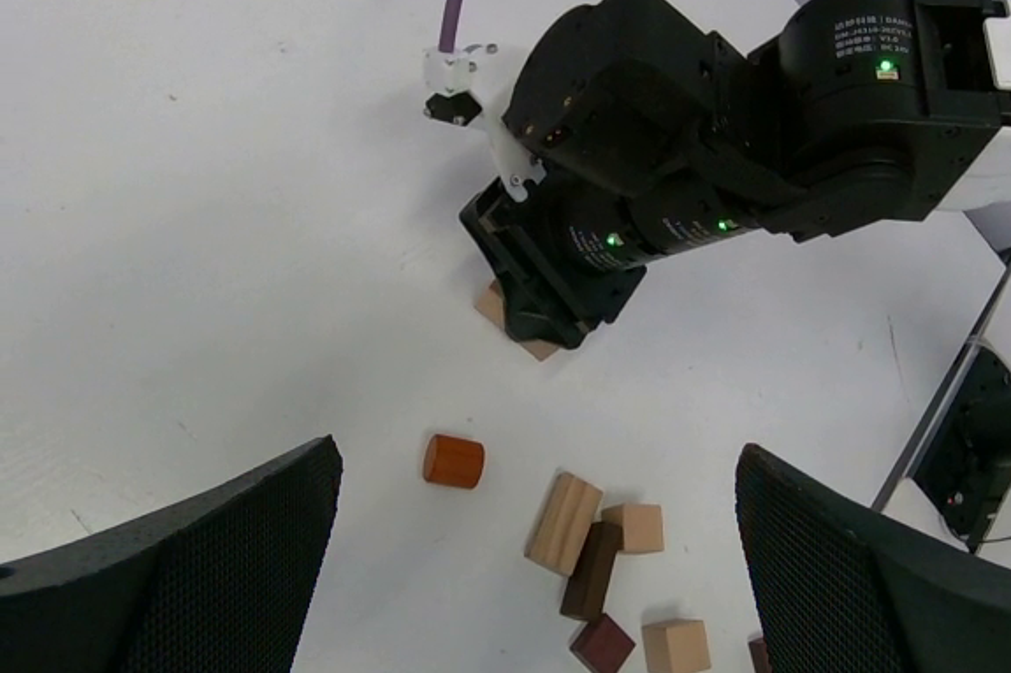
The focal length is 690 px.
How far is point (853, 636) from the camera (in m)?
0.086
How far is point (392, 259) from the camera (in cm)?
45.2
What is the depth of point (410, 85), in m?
0.495
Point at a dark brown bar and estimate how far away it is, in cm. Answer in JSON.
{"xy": [593, 570], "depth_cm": 42.3}
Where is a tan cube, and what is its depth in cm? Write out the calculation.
Location: (637, 528)
Edge pixels: (631, 502), (634, 553)
Size in the image = √((634 − 631)² + (553 − 502)²) = 51 px
Real size ≈ 3.2 cm
Distance = focal length × real size ÷ size in the image = 690 × 3.2 ÷ 51 = 43.3 cm
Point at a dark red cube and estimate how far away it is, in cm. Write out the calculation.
Location: (602, 647)
Edge pixels: (584, 628), (622, 665)
Size in the image = √((622 − 584)² + (665 − 628)²) = 53 px
Real size ≈ 3.3 cm
Distance = focal length × real size ÷ size in the image = 690 × 3.3 ÷ 53 = 43.0 cm
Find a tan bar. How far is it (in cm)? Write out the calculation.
Location: (563, 522)
Edge pixels: (545, 569), (583, 480)
Size in the image = √((583 − 545)² + (569 − 480)²) = 97 px
Real size ≈ 6.2 cm
Distance = focal length × real size ÷ size in the image = 690 × 6.2 ÷ 97 = 44.1 cm
